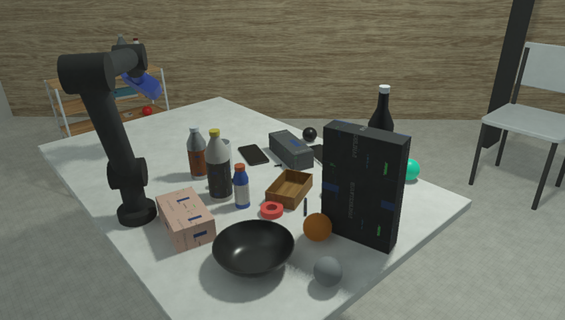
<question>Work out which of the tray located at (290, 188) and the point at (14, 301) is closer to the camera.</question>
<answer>the tray located at (290, 188)</answer>
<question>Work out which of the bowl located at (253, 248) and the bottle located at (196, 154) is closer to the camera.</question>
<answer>the bowl</answer>
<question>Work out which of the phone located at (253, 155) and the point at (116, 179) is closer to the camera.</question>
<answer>the point at (116, 179)</answer>
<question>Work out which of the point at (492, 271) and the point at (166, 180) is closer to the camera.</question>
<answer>the point at (166, 180)</answer>
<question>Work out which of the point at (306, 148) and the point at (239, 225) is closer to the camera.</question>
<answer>the point at (239, 225)</answer>
